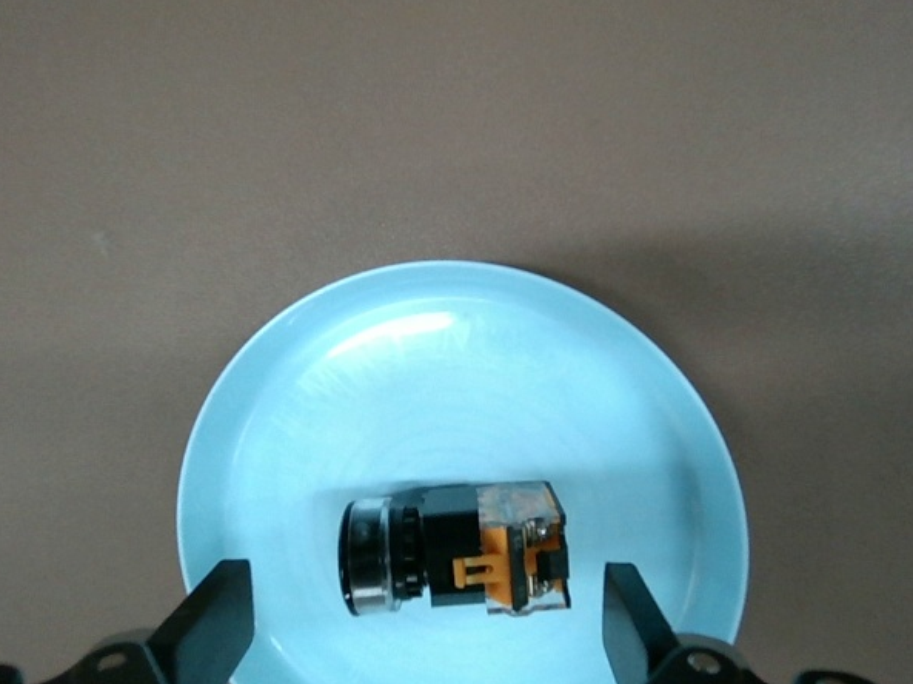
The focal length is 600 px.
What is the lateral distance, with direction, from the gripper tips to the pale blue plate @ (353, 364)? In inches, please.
Left: 1.0 inches.
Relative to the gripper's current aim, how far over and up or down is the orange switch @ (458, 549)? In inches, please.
Right: 0.3 inches / up: 0.4 inches.
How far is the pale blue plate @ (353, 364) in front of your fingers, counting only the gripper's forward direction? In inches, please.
1.5 inches.
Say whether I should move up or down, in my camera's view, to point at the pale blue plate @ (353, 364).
Up.
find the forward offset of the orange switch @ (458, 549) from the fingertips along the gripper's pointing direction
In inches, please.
0.3 inches.
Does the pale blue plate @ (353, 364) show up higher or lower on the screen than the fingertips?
Higher.
